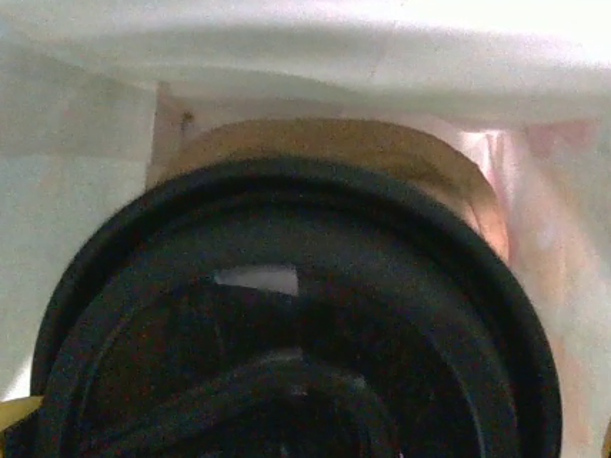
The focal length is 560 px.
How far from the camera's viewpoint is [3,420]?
8.3 cm

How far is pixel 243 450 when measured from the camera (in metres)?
0.09

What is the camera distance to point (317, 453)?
9.4 cm

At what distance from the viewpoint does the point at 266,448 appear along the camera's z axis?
94 millimetres

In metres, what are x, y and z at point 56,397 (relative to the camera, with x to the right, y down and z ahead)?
(-0.037, 0.025, 0.085)

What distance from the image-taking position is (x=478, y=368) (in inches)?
3.44

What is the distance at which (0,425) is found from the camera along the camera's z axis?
81mm

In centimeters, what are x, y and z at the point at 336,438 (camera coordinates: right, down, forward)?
(0.5, 3.5, 9.4)

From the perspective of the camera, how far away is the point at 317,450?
0.308ft

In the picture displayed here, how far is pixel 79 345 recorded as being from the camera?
87 millimetres
